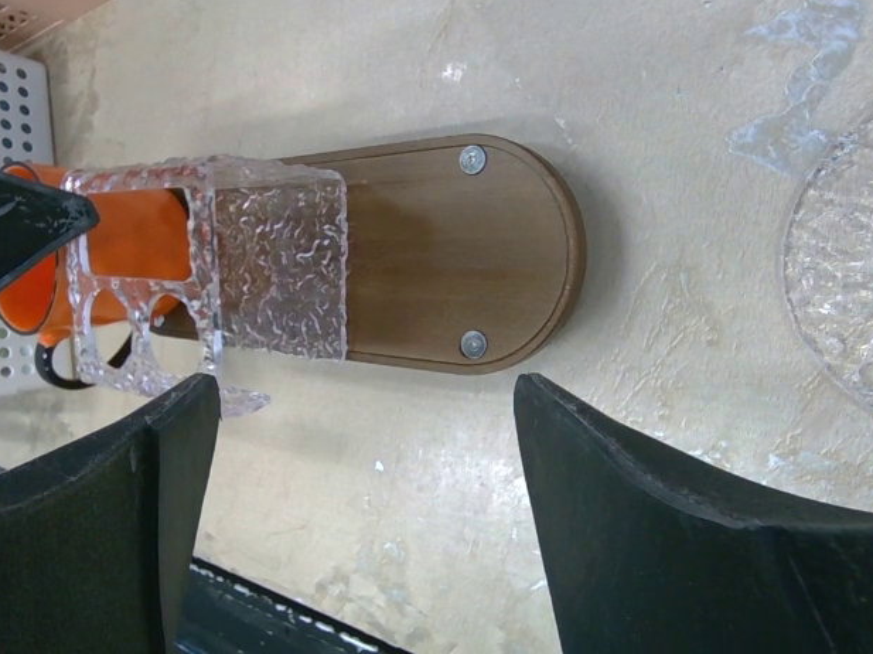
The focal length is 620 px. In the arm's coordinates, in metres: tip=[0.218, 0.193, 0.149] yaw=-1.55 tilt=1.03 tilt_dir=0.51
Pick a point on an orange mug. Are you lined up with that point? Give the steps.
Orange mug: at (137, 239)
Where the gripper would land if lowered straight down: (574, 350)
Error right in the picture ≈ -0.206 m
Error up in the picture ≈ 0.053 m
Picture right, in the arm's axes = (cos(yaw), sin(yaw)) = (cos(-1.55), sin(-1.55)) = (0.021, -1.000)
Picture up, in the arm's axes = (-sin(yaw), cos(yaw)) = (1.000, 0.021)
Move = error right × picture right + error up × picture up = -0.206 × (0.021, -1.000) + 0.053 × (1.000, 0.021) = (0.049, 0.207) m
Goal = tip + move = (0.218, 0.193) + (0.049, 0.207) = (0.267, 0.400) m
Distance to move = √(0.049² + 0.207²) = 0.213 m
Lined up (within 0.02 m)? 0.213 ≥ 0.02, so no
